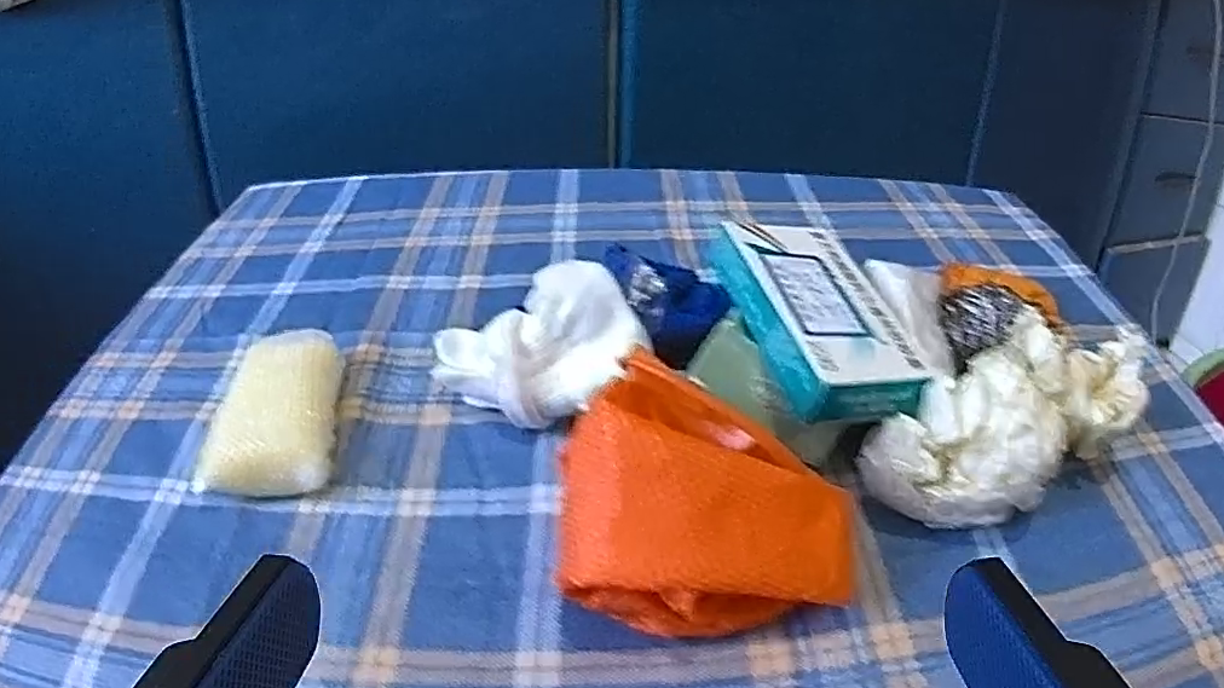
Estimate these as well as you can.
<question>If I'm looking through this camera, how far away is the white cloth seen at x=537, y=362?</question>
<answer>10.8 inches.</answer>
<question>What does the orange textured glove seen at x=699, y=525 measure across?</question>
<answer>3.2 inches.</answer>
